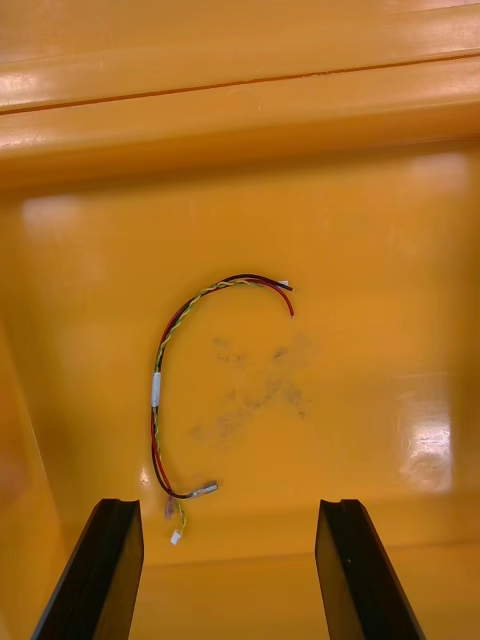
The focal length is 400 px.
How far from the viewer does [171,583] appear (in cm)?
27.2

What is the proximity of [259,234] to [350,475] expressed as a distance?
0.169 meters

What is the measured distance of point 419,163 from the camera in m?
0.207

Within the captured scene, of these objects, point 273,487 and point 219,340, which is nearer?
point 219,340

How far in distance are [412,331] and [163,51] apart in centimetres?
19.2

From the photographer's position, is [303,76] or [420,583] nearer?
[303,76]

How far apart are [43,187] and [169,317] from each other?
0.318ft

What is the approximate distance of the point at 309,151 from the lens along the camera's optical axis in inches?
7.70

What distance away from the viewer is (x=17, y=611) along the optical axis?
224 mm

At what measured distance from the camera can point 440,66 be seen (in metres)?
0.139

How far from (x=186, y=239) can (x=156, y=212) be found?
0.84 inches

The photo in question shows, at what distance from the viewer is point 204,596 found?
26.1 centimetres

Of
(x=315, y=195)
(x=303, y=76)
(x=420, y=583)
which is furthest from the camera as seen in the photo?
(x=420, y=583)

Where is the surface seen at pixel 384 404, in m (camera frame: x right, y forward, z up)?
(0.096, 0.247, -0.053)

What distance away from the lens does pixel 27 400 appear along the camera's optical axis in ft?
0.803

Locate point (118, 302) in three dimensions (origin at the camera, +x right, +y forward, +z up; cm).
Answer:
(-6.5, 22.7, 1.0)

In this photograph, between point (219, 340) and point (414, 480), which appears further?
point (414, 480)

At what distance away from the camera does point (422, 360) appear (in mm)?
239

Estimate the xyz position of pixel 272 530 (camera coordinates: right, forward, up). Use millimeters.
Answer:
(28, 273, -147)

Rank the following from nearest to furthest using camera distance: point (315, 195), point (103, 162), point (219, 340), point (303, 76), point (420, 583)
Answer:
point (303, 76), point (103, 162), point (315, 195), point (219, 340), point (420, 583)

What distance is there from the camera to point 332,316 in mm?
231

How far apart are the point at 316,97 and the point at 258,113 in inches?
0.85
